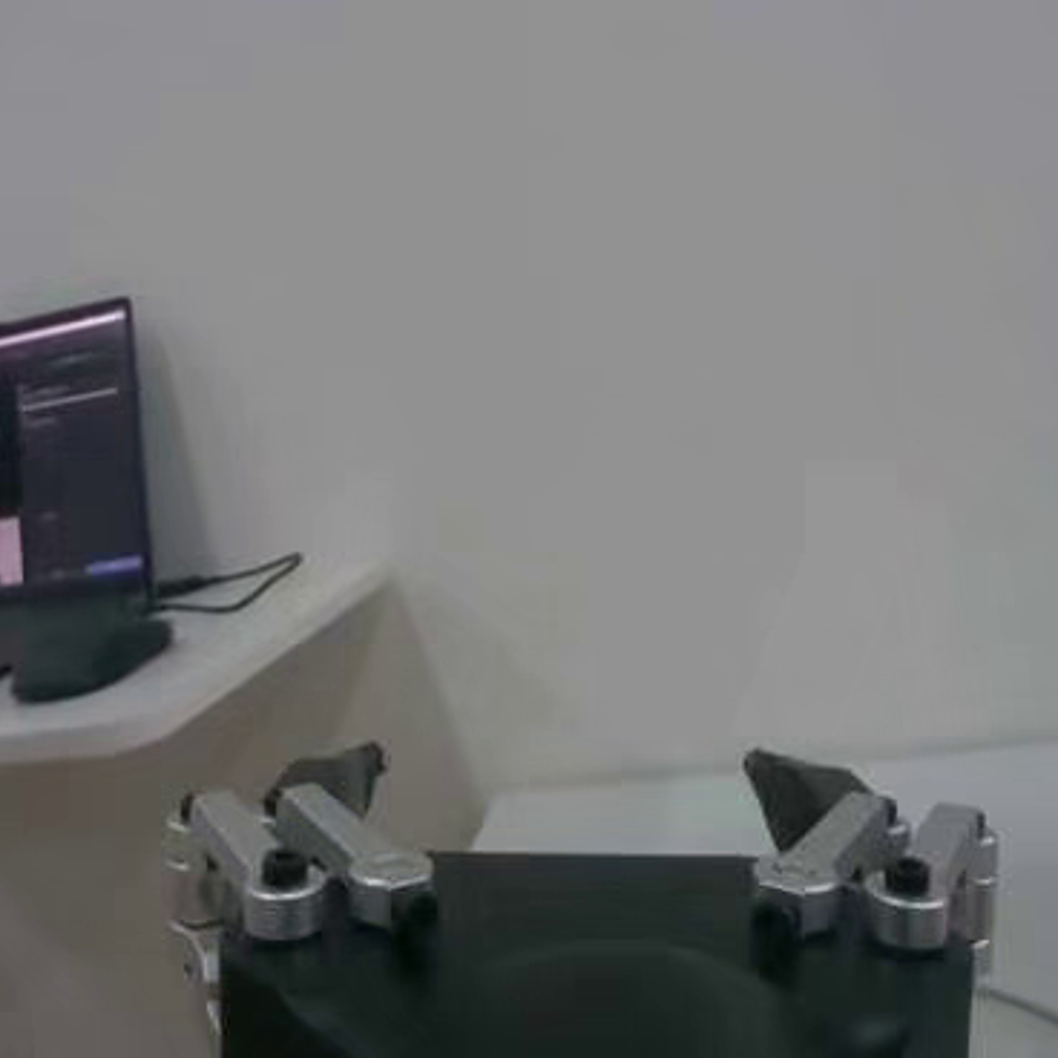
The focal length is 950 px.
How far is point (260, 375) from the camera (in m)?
0.804
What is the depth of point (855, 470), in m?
0.709
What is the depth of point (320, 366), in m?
0.792
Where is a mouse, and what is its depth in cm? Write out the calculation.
Position in the image: (79, 659)
Opposite edges: (12, 675), (170, 636)
Size in pixels = sqrt((170 - 12)**2 + (675 - 636)**2) = 163 px
Actual size ~ 9.4 cm
Depth = focal length * actual size / size in pixels = 950 * 9.4 / 163 = 54.8 cm
